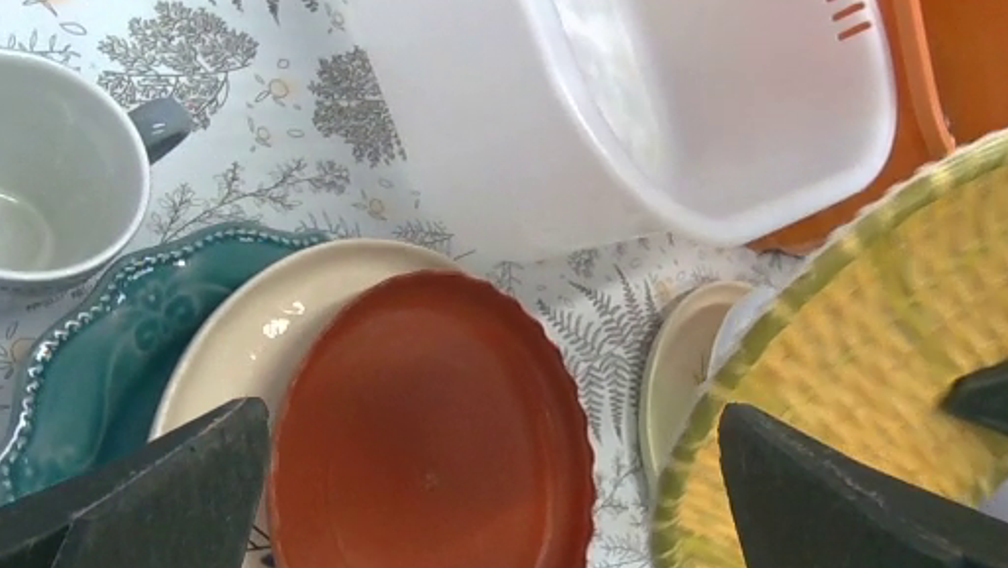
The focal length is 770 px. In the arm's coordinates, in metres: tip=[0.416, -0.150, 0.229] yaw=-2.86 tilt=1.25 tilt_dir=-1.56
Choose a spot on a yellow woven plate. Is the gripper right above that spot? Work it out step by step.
Yellow woven plate: pixel (1007, 254)
Spot straight below the gripper: (170, 480)
Offset right in the picture ~ 0.142 m
Offset up in the picture ~ 0.054 m
Picture right, in the arm's axes = (cos(yaw), sin(yaw)) = (cos(-2.86), sin(-2.86)) = (-0.961, -0.278)
Picture up, in the arm's axes = (-sin(yaw), cos(yaw)) = (0.278, -0.961)
Move = offset right * picture right + offset up * picture up = 0.142 * (-0.961, -0.278) + 0.054 * (0.278, -0.961) = (-0.121, -0.091) m
Target = tip + move = (0.416, -0.150) + (-0.121, -0.091) = (0.295, -0.241) m
Distance to move = sqrt((-0.121)**2 + (-0.091)**2) = 0.151 m
Lined up (within 0.02 m)? 0.151 >= 0.02, so no
